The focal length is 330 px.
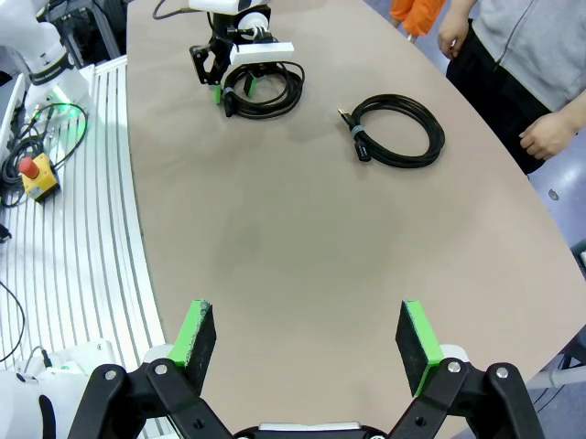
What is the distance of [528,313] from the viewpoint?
1.199 ft

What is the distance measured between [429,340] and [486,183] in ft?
1.453

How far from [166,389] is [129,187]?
61.9 cm

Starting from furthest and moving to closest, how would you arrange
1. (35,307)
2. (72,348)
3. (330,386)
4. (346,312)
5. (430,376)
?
1. (35,307)
2. (72,348)
3. (346,312)
4. (330,386)
5. (430,376)

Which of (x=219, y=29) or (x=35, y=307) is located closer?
(x=219, y=29)

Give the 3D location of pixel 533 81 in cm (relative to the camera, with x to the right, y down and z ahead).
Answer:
(53.3, -32.3, 54.6)

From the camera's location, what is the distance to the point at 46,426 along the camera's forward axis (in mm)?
255

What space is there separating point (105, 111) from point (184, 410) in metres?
0.863

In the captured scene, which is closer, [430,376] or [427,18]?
[430,376]

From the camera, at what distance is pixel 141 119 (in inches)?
19.88

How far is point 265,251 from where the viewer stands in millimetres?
403

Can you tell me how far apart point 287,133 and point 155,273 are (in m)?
0.276

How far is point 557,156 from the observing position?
1634 mm

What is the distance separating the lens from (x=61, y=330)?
479 millimetres

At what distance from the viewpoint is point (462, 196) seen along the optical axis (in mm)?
445

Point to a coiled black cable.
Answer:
(275, 91)

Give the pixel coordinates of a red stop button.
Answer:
(34,173)

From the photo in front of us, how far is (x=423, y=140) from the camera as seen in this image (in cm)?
48.9

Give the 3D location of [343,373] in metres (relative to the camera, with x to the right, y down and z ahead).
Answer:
(0.055, 0.163, 0.340)
